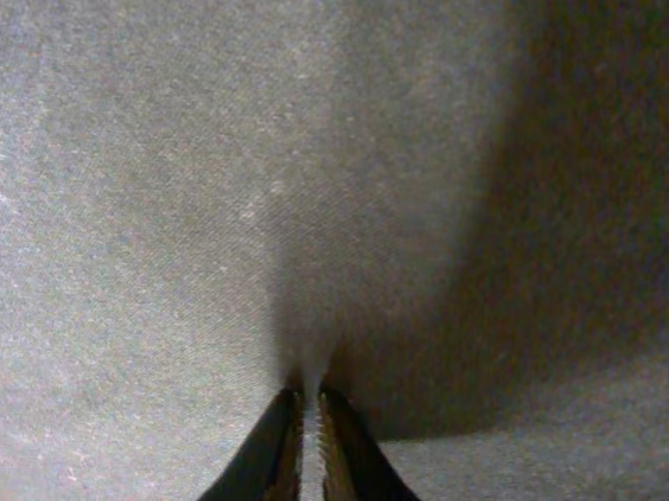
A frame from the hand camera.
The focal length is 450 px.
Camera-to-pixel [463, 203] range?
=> 6.6 cm
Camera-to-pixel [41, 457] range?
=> 16.9 cm
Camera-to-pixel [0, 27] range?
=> 7.6 cm
